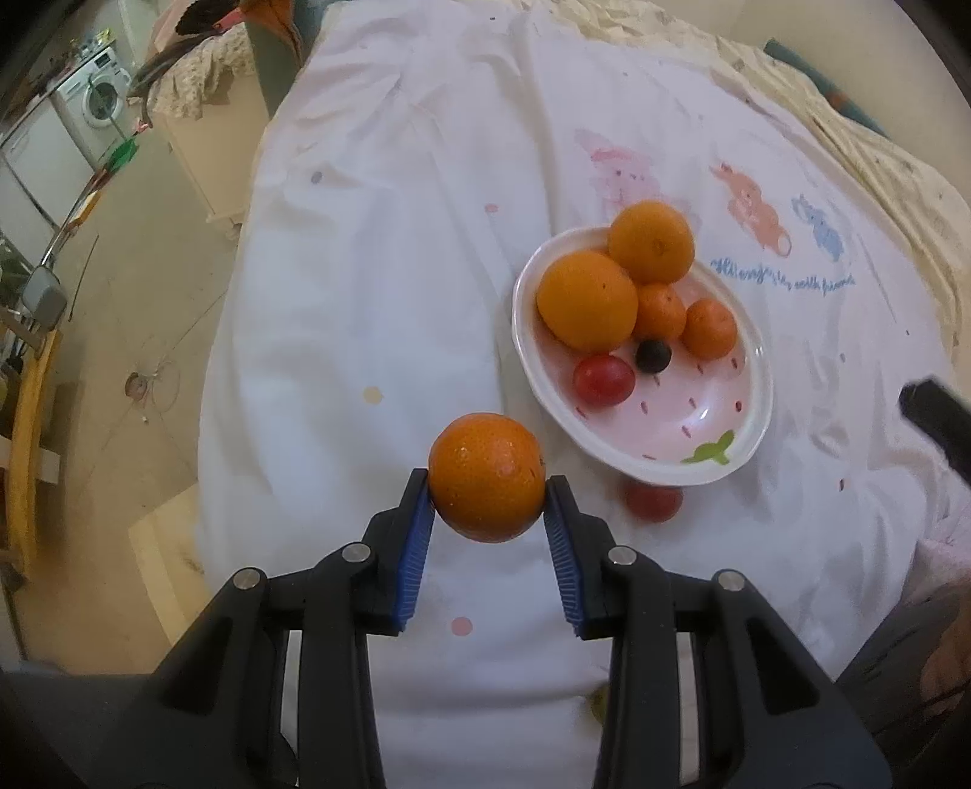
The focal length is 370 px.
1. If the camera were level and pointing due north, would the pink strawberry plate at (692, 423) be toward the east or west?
East
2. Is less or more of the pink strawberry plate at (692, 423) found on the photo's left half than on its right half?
Less
